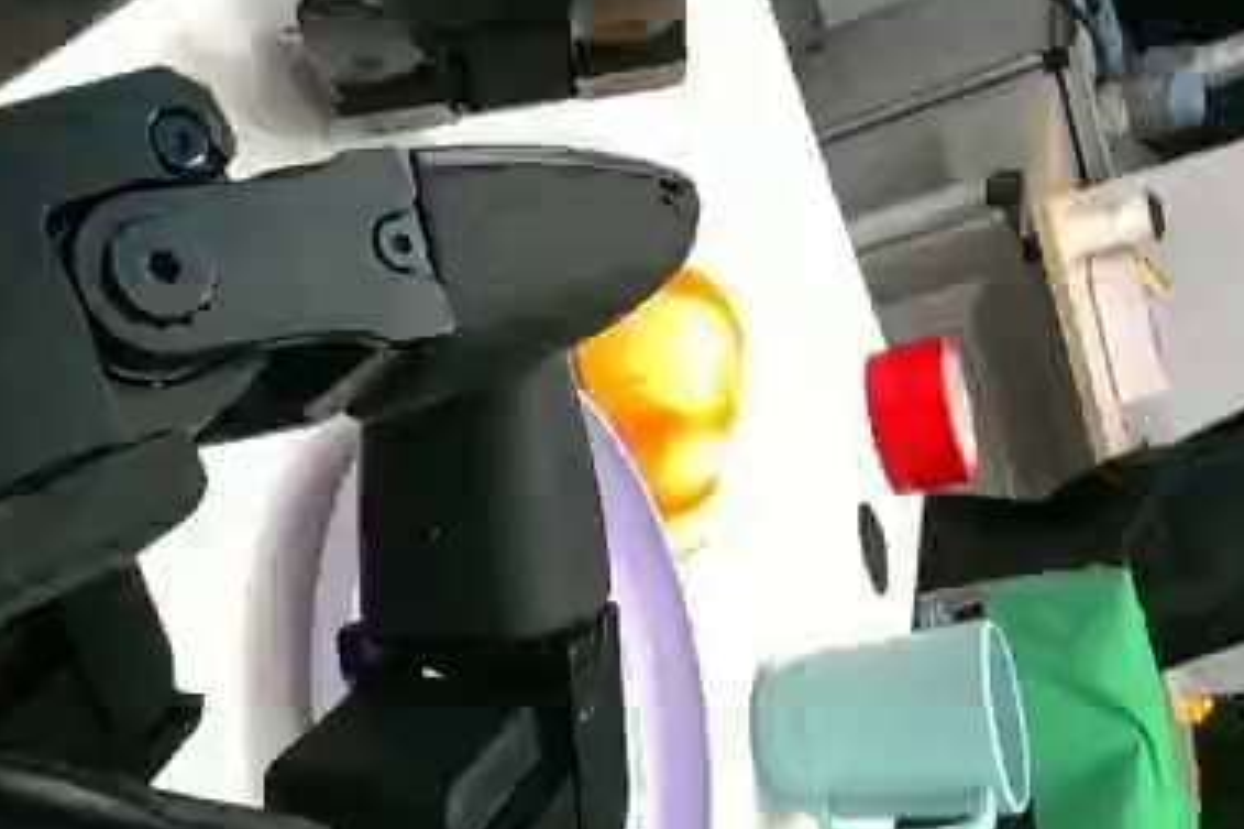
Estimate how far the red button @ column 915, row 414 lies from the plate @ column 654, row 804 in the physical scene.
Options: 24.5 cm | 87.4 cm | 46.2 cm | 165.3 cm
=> 46.2 cm
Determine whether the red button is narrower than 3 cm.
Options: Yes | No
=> No
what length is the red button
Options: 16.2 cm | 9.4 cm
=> 9.4 cm
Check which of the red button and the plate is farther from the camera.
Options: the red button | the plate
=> the red button
